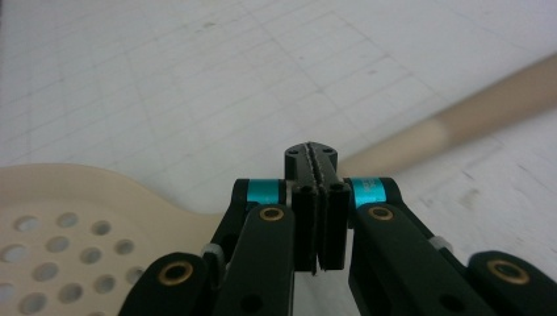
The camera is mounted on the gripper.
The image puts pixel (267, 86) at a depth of 6.6 inches.
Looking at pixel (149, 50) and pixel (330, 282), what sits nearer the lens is pixel (330, 282).
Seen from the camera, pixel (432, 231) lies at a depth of 4.4 inches.
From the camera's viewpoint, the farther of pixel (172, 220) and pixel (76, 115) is pixel (76, 115).
